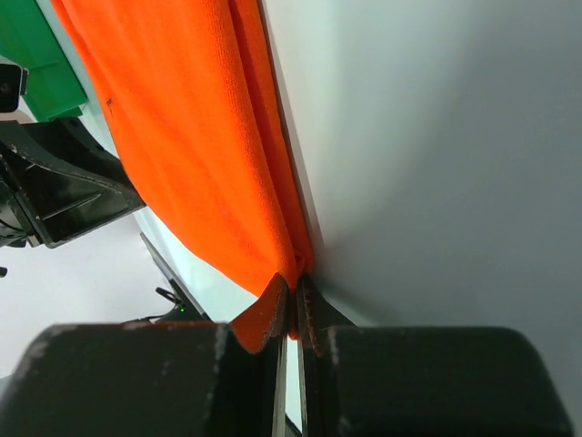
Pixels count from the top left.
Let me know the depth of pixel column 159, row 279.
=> 37.2 inches
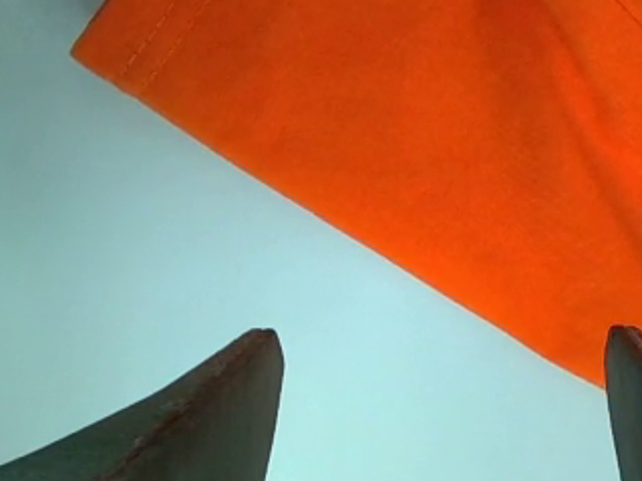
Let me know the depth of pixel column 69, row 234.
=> 9.1 inches
